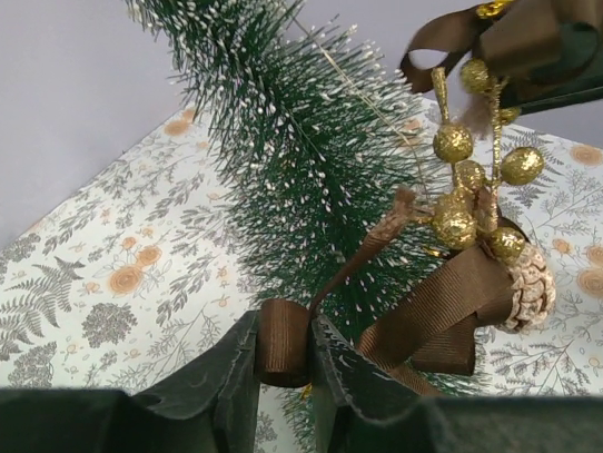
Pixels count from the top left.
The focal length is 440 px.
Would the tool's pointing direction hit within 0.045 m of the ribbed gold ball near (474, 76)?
nope
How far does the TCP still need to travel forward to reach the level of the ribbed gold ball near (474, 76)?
85 mm
